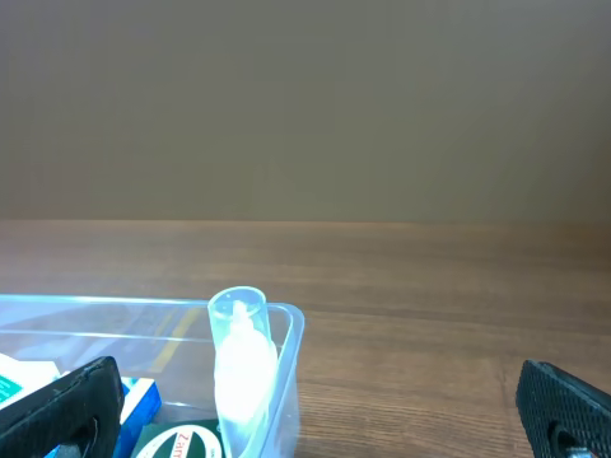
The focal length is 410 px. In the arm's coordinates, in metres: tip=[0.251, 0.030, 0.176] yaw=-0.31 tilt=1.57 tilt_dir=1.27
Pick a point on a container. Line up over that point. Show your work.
Container: pixel (290, 323)
Where the gripper would land: below the picture
Gap right in the picture ~ -0.033 m
Gap up in the picture ~ 0.143 m
Picture right, in the arm's axes = (cos(yaw), sin(yaw)) = (cos(-0.31), sin(-0.31)) = (0.952, -0.305)
Picture up, in the arm's axes = (-sin(yaw), cos(yaw)) = (0.305, 0.952)
Move = gap right * picture right + gap up * picture up = -0.033 * (0.952, -0.305) + 0.143 * (0.305, 0.952) = (0.012, 0.146) m
Goal = tip + move = (0.251, 0.030) + (0.012, 0.146) = (0.263, 0.176) m
Length of the move = sqrt(0.012**2 + 0.146**2) = 0.146 m
Lined up before the move (within 0.02 m)? 0.146 >= 0.02, so no
